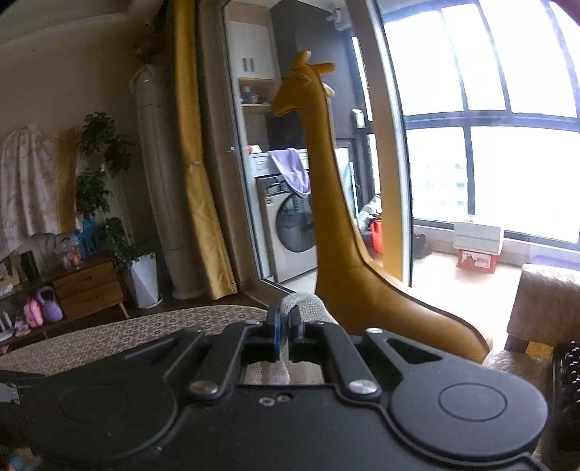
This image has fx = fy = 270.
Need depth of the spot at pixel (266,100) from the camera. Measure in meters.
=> ~2.26 metres.
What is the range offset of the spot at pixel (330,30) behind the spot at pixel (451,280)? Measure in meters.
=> ~0.38 metres.
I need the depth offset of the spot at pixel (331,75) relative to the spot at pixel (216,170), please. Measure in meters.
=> ~0.52 metres.
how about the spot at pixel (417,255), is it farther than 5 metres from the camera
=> No.
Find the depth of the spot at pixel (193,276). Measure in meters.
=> ~1.91 metres.
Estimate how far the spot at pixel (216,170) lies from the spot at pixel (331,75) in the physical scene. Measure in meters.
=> ~1.55 metres.
